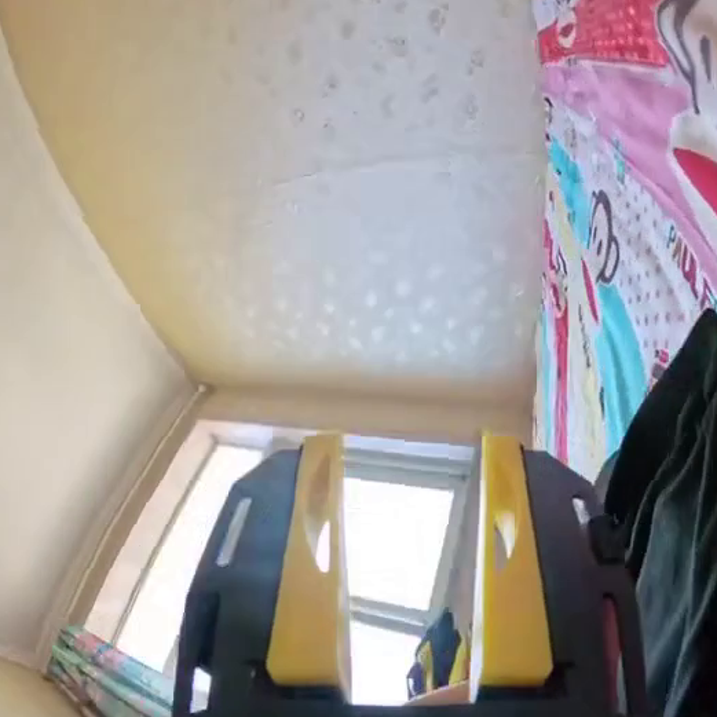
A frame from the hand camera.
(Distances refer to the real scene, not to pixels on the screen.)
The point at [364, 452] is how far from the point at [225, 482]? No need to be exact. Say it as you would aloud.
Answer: Three feet.
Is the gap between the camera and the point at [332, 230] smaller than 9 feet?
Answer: Yes.
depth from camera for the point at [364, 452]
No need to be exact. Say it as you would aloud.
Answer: Seven feet.
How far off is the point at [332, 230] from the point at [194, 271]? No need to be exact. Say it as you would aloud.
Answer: Three feet.
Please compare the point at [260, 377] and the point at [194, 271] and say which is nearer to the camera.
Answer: The point at [194, 271].
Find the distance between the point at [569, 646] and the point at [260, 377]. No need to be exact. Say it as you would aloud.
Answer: Eight feet.
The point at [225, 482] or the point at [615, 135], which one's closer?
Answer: The point at [615, 135].
